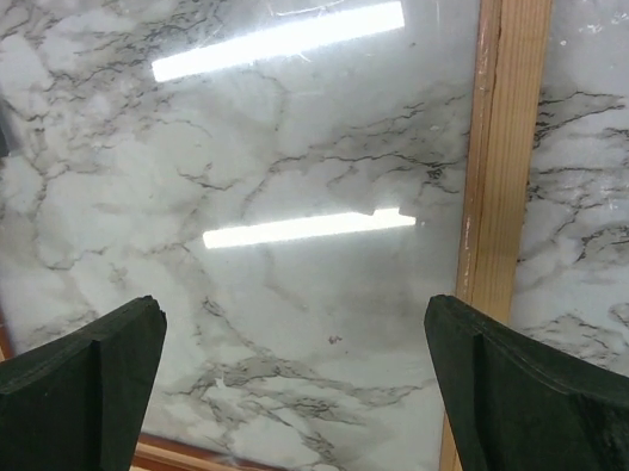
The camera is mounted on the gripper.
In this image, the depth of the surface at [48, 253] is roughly 11.1 inches.
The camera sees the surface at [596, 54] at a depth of 6.2 inches.
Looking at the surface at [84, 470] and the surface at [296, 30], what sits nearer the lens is the surface at [84, 470].
